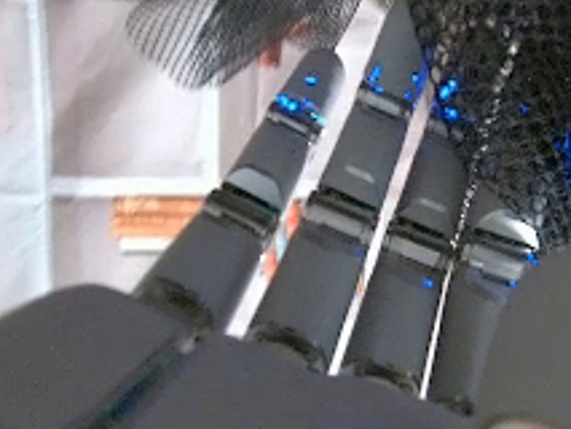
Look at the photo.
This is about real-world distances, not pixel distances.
Say how far point (143, 84) is from point (178, 170). A rough figure will do.
9 cm
What distance separates point (57, 277) from the camera? A rough figure will do.
75 cm
Estimate the camera's range to point (178, 170). A rough figure will do.
72 cm
Guess how far point (143, 84) is from the lens. A rough figure will do.
71 cm
From where this photo was taken, how far away is point (44, 194)? A rough figure will do.
73 cm
Estimate the distance from the camera to point (60, 22). A rough figure will do.
70 cm
How far off is point (103, 17) from whoever took this picture? A rough figure will do.
70 cm
Range to point (132, 156)? A rough figure will do.
72 cm
